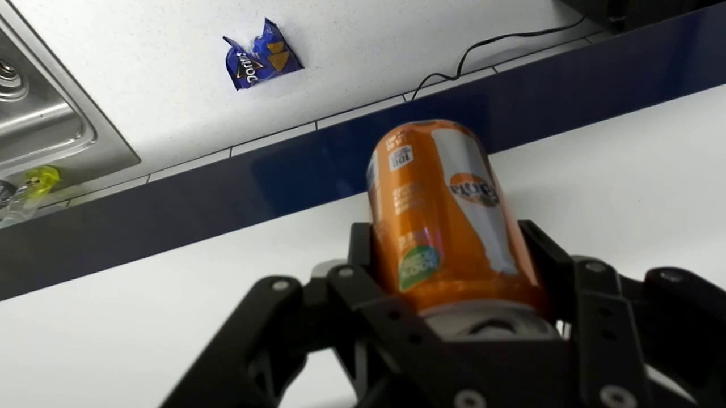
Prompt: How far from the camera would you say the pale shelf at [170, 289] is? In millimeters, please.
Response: 244 mm

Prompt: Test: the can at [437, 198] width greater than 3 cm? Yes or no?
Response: Yes

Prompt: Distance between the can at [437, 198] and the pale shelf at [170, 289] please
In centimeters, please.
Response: 18.1 cm

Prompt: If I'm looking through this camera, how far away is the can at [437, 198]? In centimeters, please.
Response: 14.1 cm

